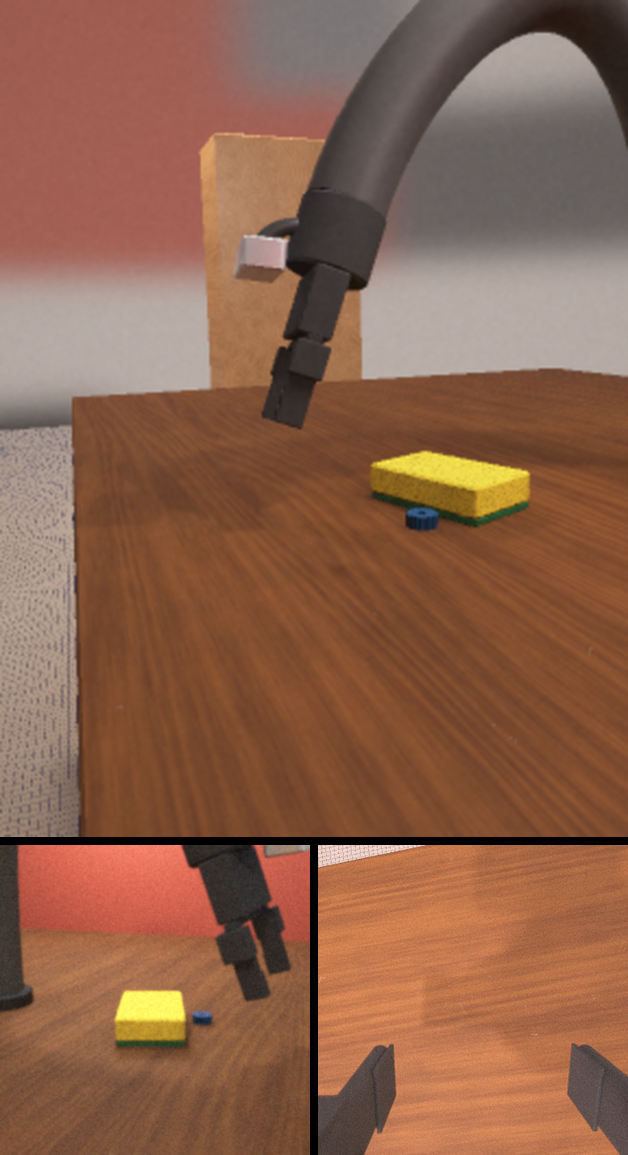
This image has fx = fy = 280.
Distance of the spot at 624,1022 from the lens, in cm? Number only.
18.1
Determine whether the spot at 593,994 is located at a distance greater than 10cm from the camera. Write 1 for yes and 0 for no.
1
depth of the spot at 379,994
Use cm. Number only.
19.4
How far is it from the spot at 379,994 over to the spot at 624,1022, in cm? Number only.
16.5
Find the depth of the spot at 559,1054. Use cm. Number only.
18.1
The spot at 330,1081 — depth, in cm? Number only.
18.8
